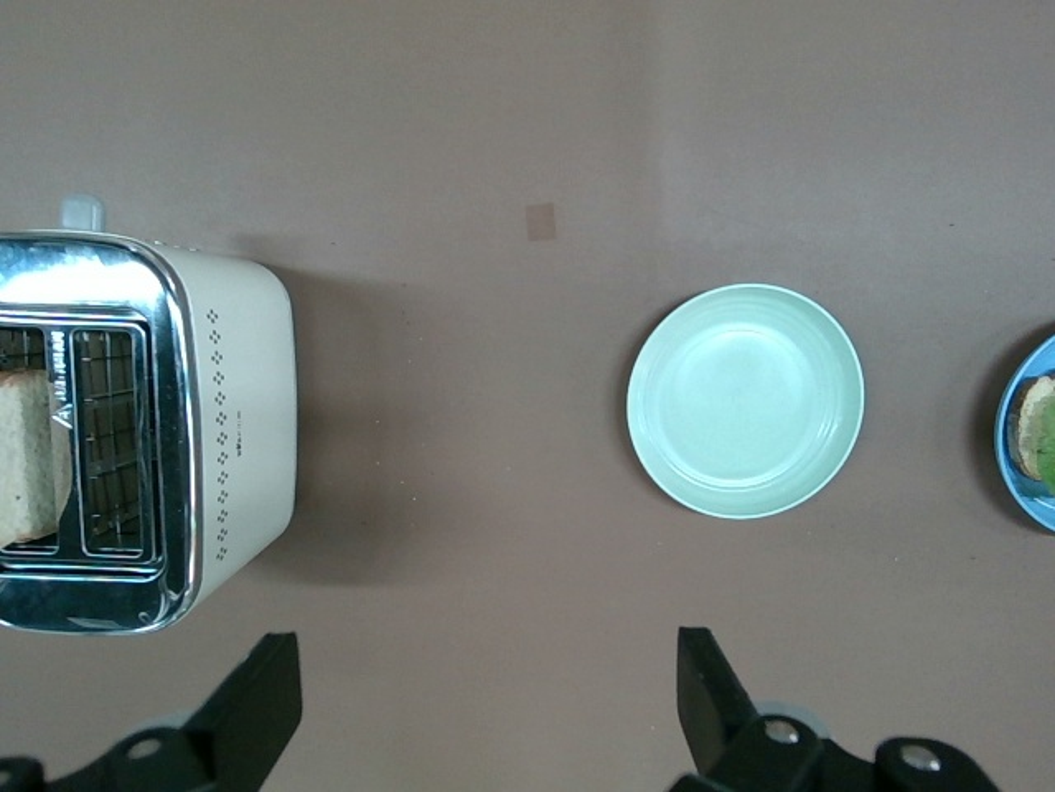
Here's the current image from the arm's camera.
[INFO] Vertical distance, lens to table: 55.3 cm
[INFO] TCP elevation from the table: 39.9 cm
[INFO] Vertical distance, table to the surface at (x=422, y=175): 0.0 cm
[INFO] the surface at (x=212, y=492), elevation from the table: 16.3 cm
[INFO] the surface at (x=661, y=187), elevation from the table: 0.0 cm
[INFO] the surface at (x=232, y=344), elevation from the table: 12.9 cm
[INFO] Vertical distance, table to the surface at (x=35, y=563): 18.6 cm
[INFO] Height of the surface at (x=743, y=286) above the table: 2.1 cm
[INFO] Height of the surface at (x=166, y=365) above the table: 18.3 cm
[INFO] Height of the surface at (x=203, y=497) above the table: 17.0 cm
